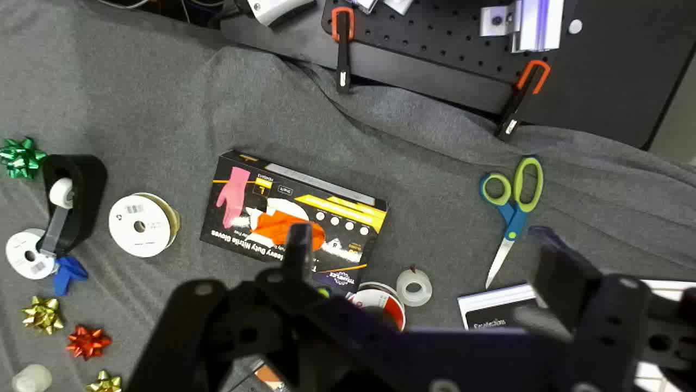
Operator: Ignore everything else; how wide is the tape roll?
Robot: Something like 0.054m.
